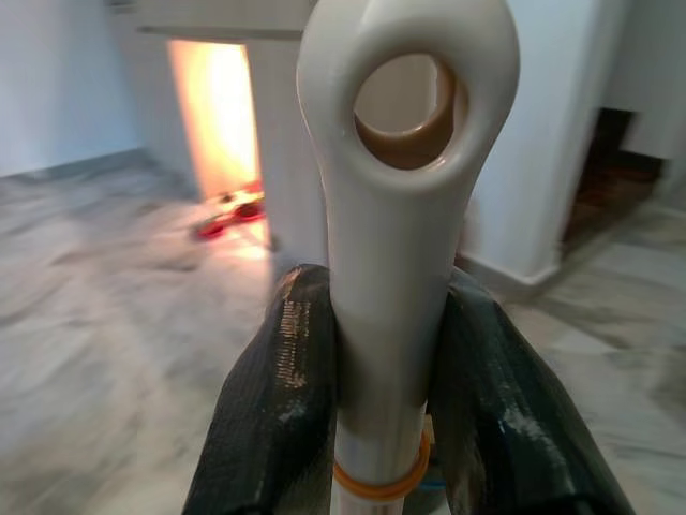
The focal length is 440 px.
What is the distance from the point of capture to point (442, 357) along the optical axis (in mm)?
78

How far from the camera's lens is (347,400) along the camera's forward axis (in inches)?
3.26

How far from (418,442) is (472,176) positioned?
60 mm

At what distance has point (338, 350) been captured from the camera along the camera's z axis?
0.076m

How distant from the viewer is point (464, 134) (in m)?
0.061

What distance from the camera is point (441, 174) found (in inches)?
2.36

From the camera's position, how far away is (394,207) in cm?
6.2

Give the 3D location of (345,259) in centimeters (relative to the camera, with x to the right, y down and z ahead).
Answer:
(-0.1, 0.0, 7.0)

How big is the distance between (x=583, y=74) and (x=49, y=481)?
4.948ft

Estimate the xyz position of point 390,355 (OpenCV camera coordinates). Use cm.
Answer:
(0.7, 1.7, 7.6)

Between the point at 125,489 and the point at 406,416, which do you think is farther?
the point at 125,489

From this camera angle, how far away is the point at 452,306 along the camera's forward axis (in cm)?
7.7

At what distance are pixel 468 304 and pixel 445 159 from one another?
2.7 centimetres

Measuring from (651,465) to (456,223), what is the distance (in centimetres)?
115.2

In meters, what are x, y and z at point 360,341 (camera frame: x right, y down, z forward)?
(0.002, 0.015, 0.075)

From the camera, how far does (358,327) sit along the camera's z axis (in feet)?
0.243

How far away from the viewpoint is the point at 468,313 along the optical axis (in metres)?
0.073

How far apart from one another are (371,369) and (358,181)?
0.035 metres

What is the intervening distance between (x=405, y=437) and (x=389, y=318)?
0.113 ft
